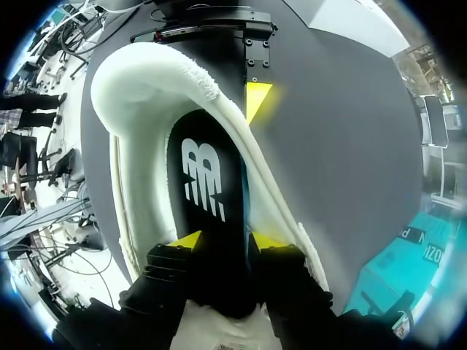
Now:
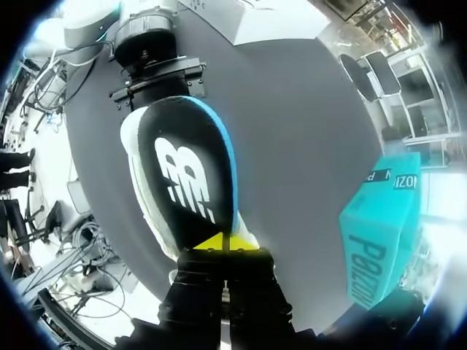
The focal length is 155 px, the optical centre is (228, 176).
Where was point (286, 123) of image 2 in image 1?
[354, 139]
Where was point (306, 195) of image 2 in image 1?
[344, 237]
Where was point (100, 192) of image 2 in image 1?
[96, 154]
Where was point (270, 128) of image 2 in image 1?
[336, 139]
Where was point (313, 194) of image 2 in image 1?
[352, 237]
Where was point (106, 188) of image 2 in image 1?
[103, 151]
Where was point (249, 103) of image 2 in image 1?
[318, 96]
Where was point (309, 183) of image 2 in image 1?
[354, 223]
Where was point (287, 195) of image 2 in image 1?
[327, 231]
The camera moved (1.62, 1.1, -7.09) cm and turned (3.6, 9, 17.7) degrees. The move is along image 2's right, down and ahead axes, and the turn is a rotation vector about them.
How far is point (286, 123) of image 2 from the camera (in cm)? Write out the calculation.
Same point in image 1: (354, 139)
Lens distortion: too large to triangulate
Estimated depth: about 23.7 cm
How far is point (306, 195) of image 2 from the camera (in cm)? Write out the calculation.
Same point in image 1: (344, 237)
Lens distortion: too large to triangulate
Estimated depth: about 24.4 cm
